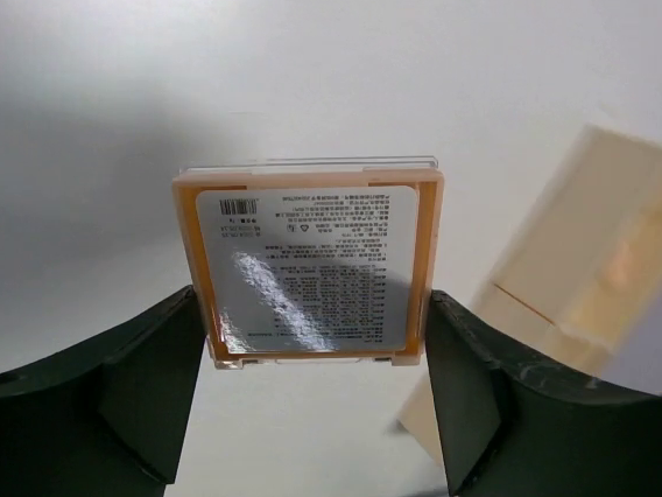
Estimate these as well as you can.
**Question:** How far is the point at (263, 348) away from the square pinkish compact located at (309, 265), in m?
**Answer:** They're about 0.035 m apart.

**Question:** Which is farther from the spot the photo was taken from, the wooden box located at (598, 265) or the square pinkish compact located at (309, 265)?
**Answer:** The wooden box is deeper.

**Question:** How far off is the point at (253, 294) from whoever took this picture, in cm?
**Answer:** Close to 13.7 cm.

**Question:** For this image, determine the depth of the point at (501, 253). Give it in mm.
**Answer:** The depth is 416 mm.

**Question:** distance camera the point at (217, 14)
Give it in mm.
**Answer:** 181 mm from the camera.

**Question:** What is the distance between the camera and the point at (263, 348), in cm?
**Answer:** It's roughly 14.8 cm from the lens.

